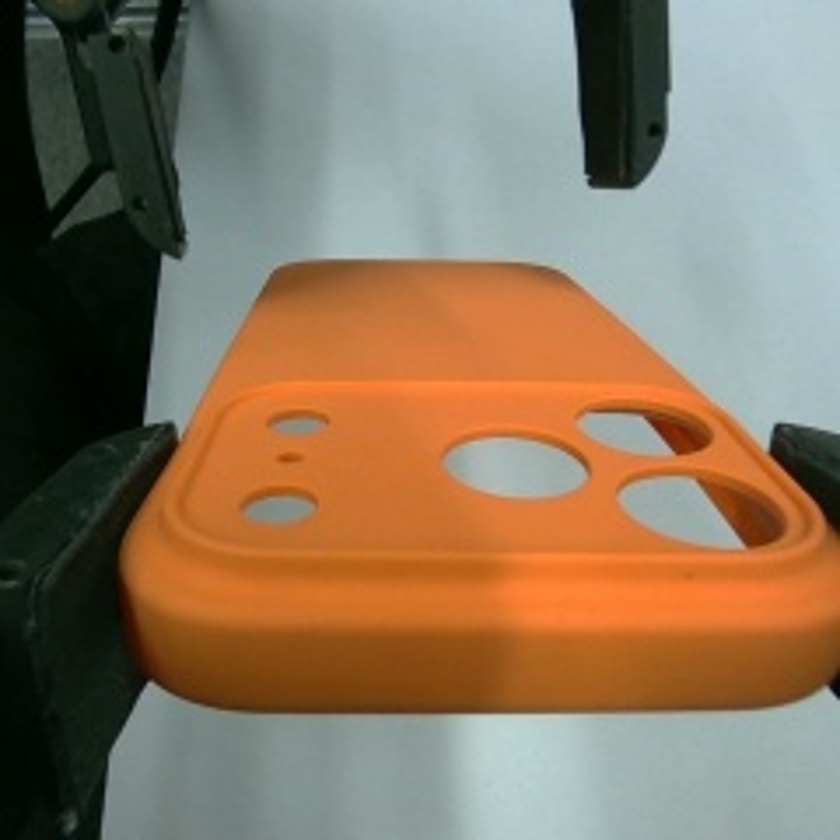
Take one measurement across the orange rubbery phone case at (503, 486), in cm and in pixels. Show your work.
True size ≈ 6.6 cm
Opposite edges: (159, 486), (792, 486)
Size in the image = 792 - 159 = 633 px
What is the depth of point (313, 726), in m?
0.215
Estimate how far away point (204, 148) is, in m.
0.314
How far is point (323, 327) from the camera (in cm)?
13.2
